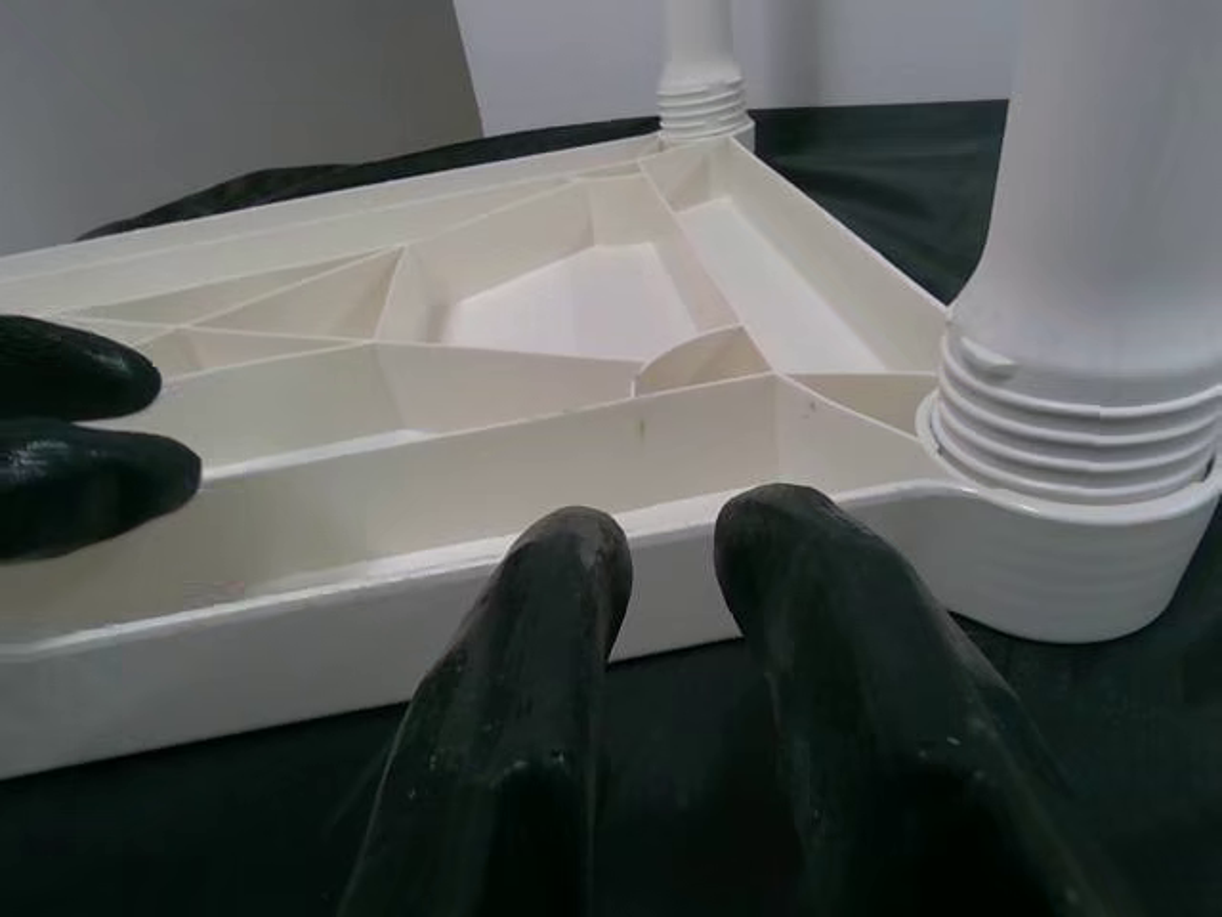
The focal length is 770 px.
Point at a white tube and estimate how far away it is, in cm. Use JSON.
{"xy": [701, 100], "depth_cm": 46.1}
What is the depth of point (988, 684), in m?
0.061
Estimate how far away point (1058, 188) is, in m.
0.116
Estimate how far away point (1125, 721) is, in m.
0.129
